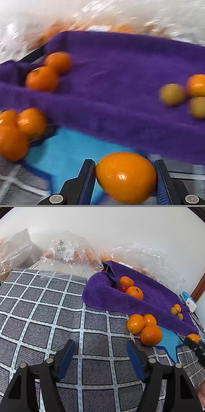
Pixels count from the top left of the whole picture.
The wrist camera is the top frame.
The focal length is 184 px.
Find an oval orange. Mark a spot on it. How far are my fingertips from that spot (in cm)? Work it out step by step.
Where the fingertips would meet: pixel (125, 168), depth ≈ 12.9 cm
Oval orange: pixel (126, 177), depth ≈ 9.7 cm
Forward = object depth − fingertip depth = 9.7 − 12.9 = -3.2 cm
Right of the fingertips ≈ 0.0 cm
Down from the fingertips ≈ -0.4 cm
Distance = √(forward² + right² + down²) = √((-3.2)² + 0.0² + (-0.4)²) = 3.2 cm
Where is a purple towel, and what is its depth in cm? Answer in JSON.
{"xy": [120, 82], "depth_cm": 24.5}
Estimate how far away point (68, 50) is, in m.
0.33
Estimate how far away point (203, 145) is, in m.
0.14
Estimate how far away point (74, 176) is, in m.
0.15
